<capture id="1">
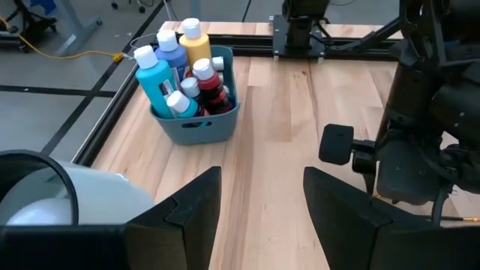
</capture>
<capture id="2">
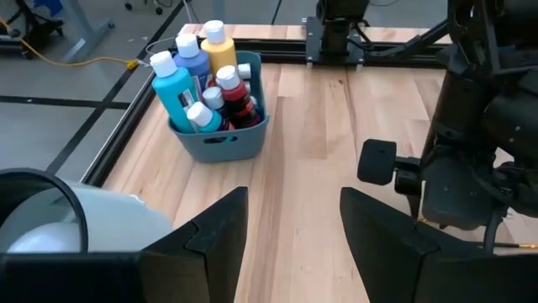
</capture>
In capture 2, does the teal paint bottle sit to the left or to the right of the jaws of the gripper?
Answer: left
